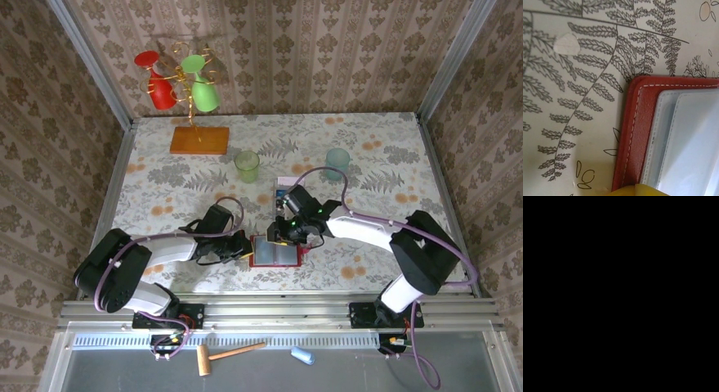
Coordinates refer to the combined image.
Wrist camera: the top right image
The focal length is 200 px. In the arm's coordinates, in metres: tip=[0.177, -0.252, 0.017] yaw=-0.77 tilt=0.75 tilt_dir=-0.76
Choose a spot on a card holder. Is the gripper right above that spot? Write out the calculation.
Card holder: pixel (637, 128)
Where the gripper would land: (628, 189)
Offset right in the picture ≈ 0.001 m
Offset up in the picture ≈ 0.035 m
Picture right, in the arm's axes = (cos(yaw), sin(yaw)) = (cos(-0.77), sin(-0.77)) = (0.718, -0.696)
Picture up, in the arm's axes = (-sin(yaw), cos(yaw)) = (0.696, 0.718)
Move = offset right × picture right + offset up × picture up = 0.001 × (0.718, -0.696) + 0.035 × (0.696, 0.718) = (0.025, 0.024) m
New position = tip + move = (0.177, -0.252) + (0.025, 0.024) = (0.202, -0.228) m
Length of the move = √(0.025² + 0.024²) = 0.035 m
Lined up (within 0.02 m)? 0.035 ≥ 0.02, so no
